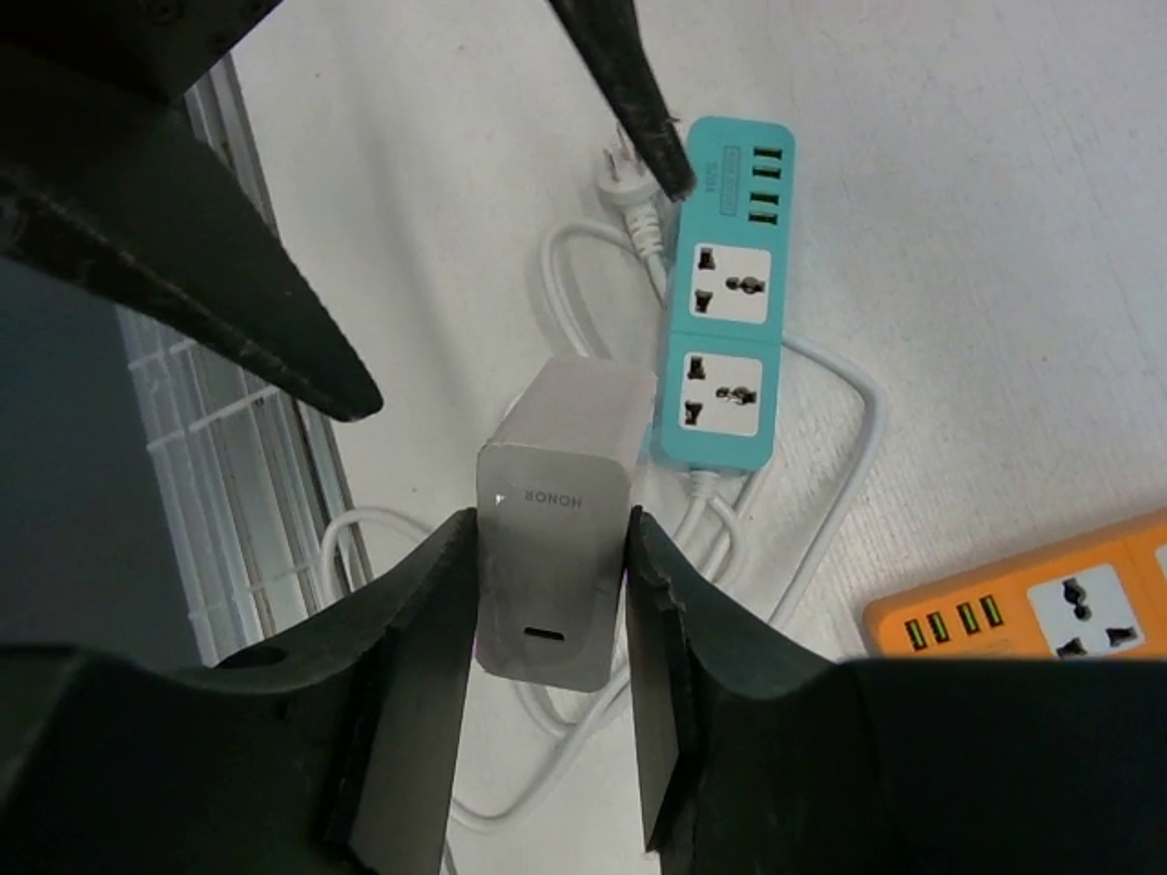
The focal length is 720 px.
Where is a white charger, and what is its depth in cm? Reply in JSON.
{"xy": [557, 465], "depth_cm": 12.8}
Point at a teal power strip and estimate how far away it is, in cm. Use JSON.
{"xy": [726, 296], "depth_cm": 31.0}
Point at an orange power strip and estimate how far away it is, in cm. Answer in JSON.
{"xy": [1080, 597], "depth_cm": 28.6}
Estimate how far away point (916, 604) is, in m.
0.298
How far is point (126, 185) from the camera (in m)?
0.118
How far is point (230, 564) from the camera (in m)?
0.403
